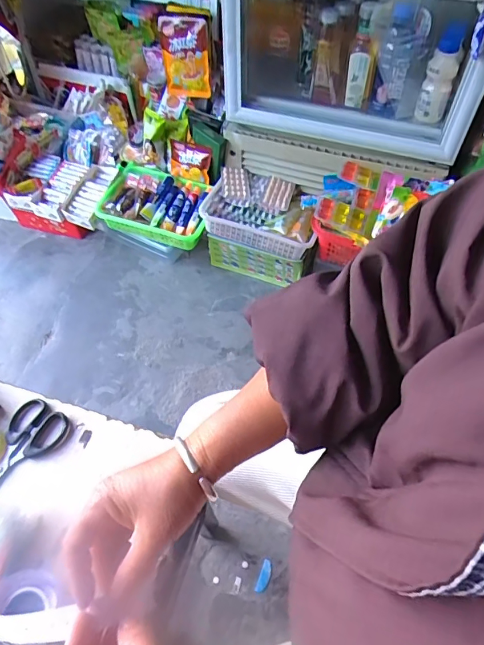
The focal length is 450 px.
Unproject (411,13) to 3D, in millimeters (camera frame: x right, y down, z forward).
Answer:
(328, -597, 881)

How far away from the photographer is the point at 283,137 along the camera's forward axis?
1034mm

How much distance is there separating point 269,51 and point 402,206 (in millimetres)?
489

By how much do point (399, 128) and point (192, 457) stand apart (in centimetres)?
88.7

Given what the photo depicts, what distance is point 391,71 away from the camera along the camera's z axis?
94.8cm

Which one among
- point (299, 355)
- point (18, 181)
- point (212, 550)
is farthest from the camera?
point (18, 181)

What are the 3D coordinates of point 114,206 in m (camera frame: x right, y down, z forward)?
(-0.306, -0.277, 1.090)

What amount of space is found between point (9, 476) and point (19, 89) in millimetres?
1248

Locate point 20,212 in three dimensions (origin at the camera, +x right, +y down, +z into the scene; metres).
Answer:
(-0.578, -0.288, 1.187)

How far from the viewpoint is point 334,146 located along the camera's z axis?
3.291 feet

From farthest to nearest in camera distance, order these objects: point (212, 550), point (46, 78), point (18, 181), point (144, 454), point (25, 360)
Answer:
point (46, 78) > point (18, 181) > point (25, 360) > point (212, 550) > point (144, 454)

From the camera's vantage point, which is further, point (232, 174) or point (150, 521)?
point (232, 174)

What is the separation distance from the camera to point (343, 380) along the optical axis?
31.2cm

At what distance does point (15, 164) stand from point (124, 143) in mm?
275

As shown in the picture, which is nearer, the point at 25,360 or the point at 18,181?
the point at 25,360

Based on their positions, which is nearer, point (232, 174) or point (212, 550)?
point (212, 550)

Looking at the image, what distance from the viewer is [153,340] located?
105.2 cm

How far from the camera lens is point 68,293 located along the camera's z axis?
111.2 centimetres

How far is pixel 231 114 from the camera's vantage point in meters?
1.037

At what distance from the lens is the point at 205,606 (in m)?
0.751

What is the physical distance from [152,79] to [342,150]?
560mm

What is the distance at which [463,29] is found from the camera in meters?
0.834
